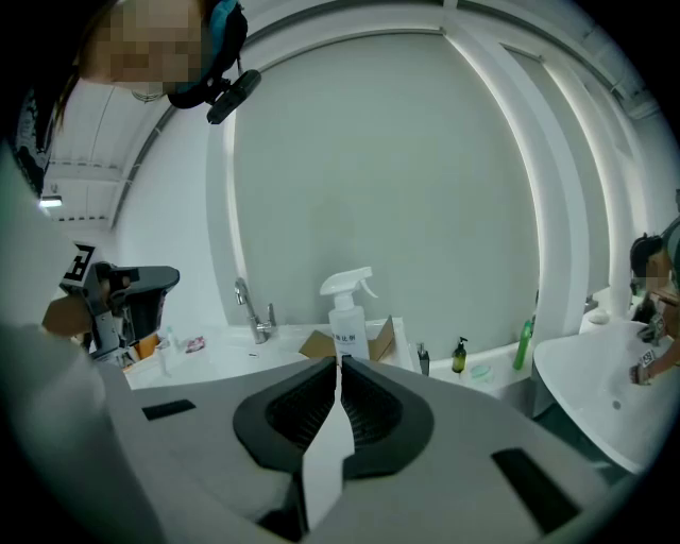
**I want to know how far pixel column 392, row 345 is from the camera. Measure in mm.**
428 millimetres

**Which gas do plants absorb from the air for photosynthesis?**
Carbon dioxide

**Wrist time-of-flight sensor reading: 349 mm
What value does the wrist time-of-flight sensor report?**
The wrist time-of-flight sensor reports 349 mm.

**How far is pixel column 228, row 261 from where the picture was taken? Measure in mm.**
744 millimetres

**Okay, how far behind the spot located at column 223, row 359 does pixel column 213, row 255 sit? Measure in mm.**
157 millimetres

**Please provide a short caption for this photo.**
Gripper view of a bright washroom

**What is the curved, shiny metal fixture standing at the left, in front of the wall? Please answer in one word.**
Faucet

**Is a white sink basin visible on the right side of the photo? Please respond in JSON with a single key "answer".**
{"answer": "yes"}

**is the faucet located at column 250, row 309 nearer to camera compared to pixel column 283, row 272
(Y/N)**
Y

